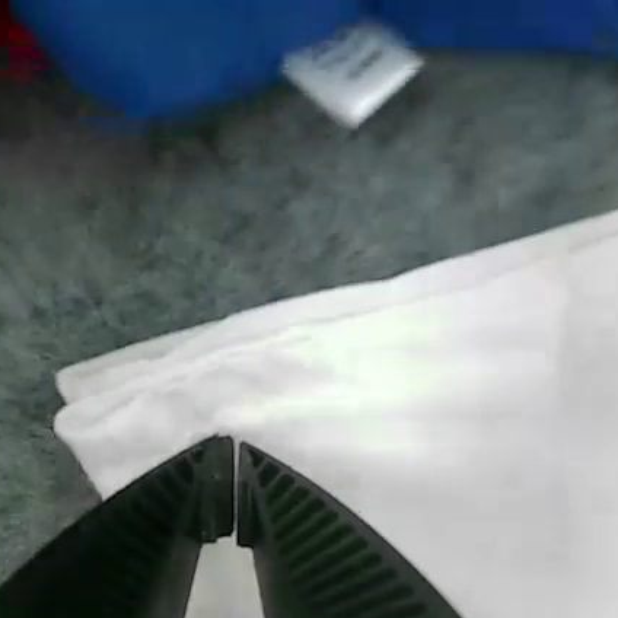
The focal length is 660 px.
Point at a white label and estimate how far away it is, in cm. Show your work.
Location: (353, 75)
Endpoints: (311, 101), (390, 29)
Apparent span = √((390 - 311)² + (101 - 29)²) = 107 px
Actual span ≈ 1.7 cm
Distance from the camera = focal length · actual span / apparent span = 660 · 1.7 / 107 = 10.5 cm
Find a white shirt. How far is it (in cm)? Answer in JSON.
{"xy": [499, 439], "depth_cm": 14.2}
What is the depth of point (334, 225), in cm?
12.9
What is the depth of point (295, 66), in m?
0.10
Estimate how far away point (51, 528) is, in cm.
14.8
